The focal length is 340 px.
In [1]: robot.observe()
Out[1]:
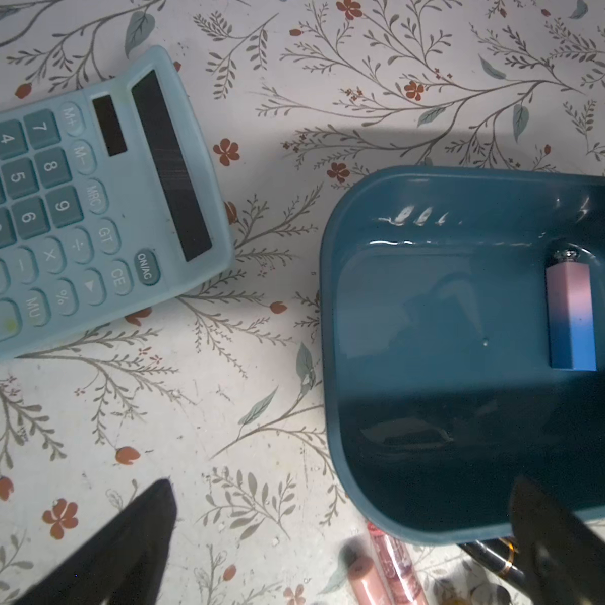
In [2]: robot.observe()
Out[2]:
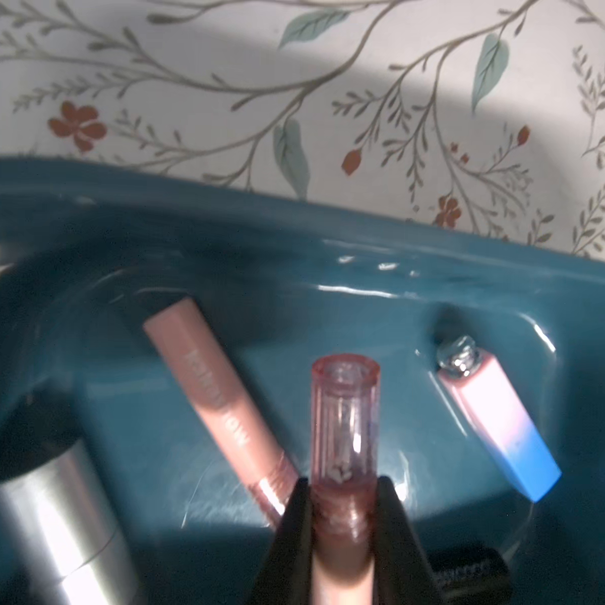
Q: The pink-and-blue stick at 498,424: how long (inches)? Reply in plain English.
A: In the real world, the longest dimension of the pink-and-blue stick at 498,424 is about 3.0 inches.
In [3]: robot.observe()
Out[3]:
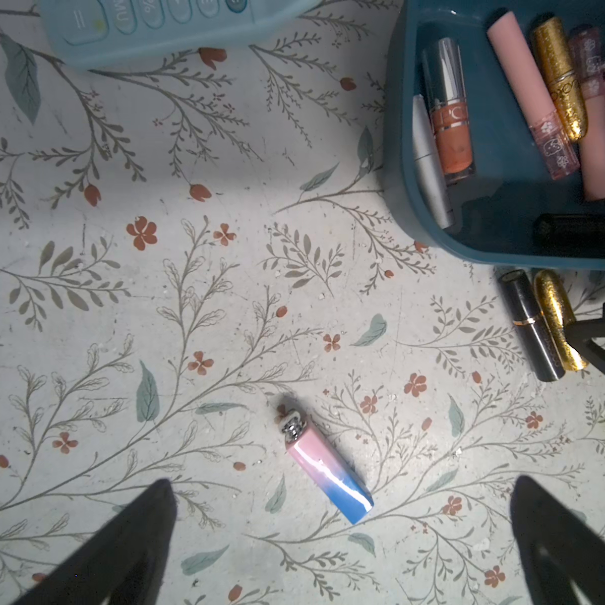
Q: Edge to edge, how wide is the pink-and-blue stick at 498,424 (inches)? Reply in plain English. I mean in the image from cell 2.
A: In reality, the pink-and-blue stick at 498,424 is 0.8 inches wide.
